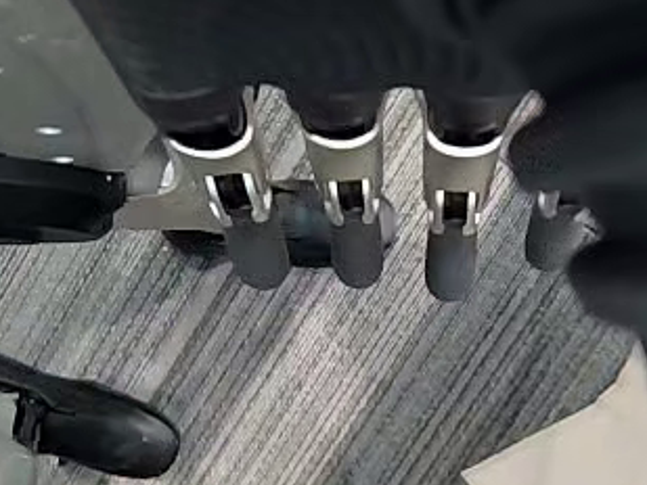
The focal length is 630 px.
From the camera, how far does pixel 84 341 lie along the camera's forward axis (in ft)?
2.000

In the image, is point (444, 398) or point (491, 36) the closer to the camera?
point (491, 36)

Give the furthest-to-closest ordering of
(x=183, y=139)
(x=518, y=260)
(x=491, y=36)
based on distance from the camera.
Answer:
(x=518, y=260)
(x=183, y=139)
(x=491, y=36)

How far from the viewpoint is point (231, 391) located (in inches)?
23.32

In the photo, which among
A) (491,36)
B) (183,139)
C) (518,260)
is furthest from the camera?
(518,260)

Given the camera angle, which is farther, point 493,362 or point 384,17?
point 493,362

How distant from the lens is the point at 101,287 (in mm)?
609

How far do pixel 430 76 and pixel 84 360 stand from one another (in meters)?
0.594

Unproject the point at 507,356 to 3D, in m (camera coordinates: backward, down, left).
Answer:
(-0.577, 0.107, -0.174)

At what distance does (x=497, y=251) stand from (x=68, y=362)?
41.5 cm

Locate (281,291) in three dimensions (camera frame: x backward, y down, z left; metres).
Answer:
(-0.598, 0.047, 0.039)

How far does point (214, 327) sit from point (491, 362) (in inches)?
10.36

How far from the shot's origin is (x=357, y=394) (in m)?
0.585

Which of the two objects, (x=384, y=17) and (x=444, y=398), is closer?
(x=384, y=17)

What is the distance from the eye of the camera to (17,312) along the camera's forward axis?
0.614 meters

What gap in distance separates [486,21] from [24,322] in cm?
62.9

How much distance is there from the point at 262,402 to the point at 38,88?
16.15 inches

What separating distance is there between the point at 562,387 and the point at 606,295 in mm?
567

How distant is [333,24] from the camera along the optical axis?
0.076 m

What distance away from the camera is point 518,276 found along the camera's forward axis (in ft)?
1.888

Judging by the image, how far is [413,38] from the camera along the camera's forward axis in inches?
2.96

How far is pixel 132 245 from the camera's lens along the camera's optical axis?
1.994 ft

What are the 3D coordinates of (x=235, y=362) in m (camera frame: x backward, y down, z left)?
(-0.594, 0.114, 0.083)
